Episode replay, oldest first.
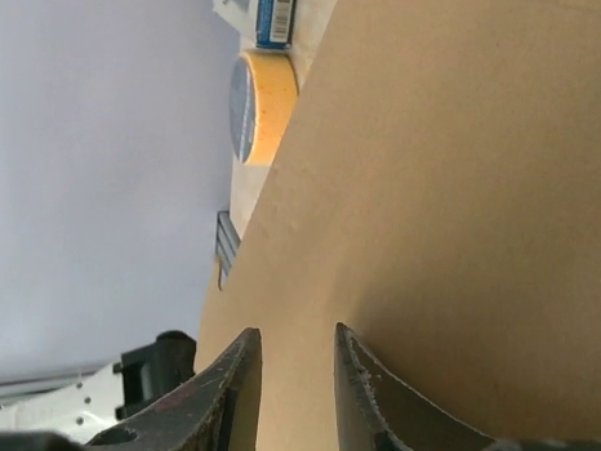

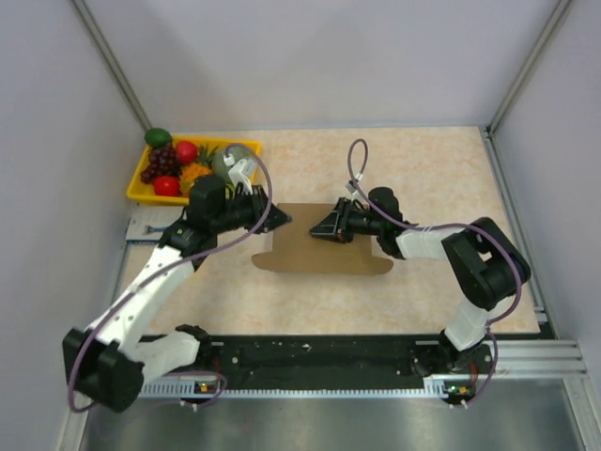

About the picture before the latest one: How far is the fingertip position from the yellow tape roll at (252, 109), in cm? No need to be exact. Estimated at 32 cm.
